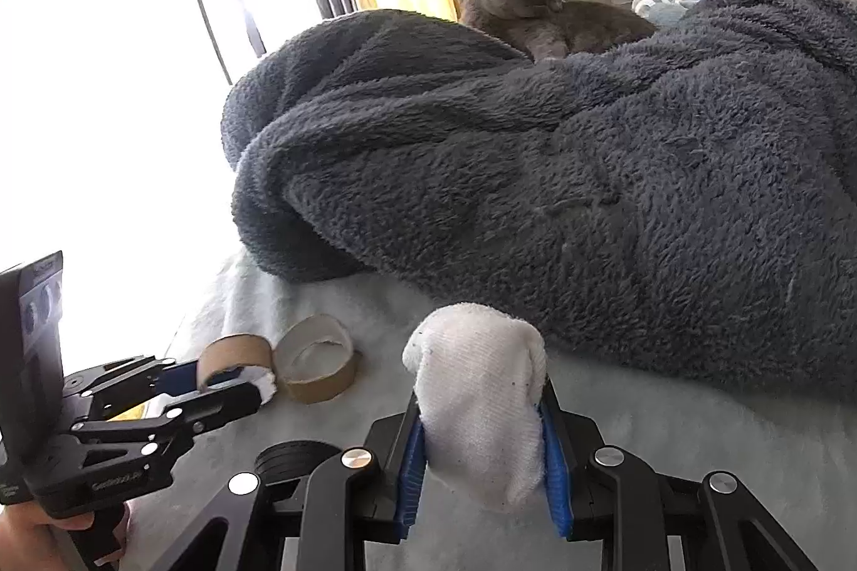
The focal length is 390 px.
Operator: What's the grasp width for the balled white sock at (478, 361) in cm? Return JSON.
Robot: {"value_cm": 3.1}
Operator: Of the two, the grey cat at (516, 2) and the balled white sock at (478, 361), which is closest to the camera? Return JSON.
Robot: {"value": "balled white sock"}
